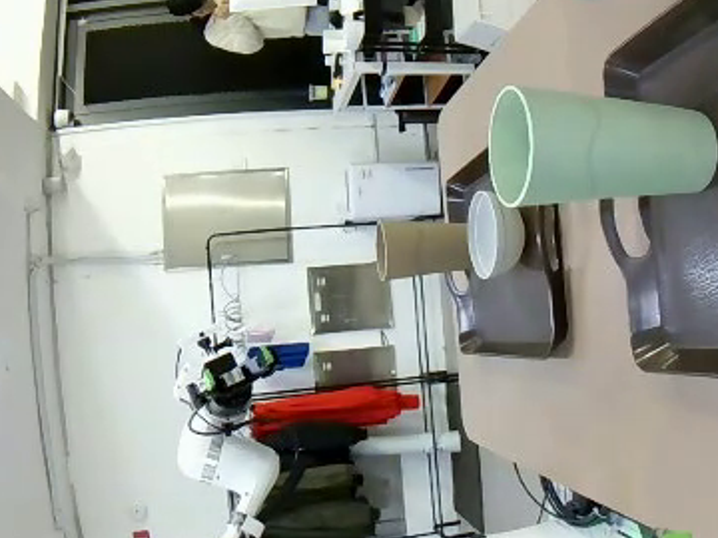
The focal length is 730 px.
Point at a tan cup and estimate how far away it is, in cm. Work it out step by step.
Pixel: (409, 248)
Edges: (423, 222), (423, 273)
Size in pixels = 273 - 222 = 51 px
True size: about 7.3 cm
Depth = focal length * true size / size in pixels = 730 * 7.3 / 51 = 104.5 cm
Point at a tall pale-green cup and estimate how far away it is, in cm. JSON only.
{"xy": [563, 148], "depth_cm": 46.3}
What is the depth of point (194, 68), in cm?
503.1
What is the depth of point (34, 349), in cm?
412.7
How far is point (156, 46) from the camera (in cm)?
495.1
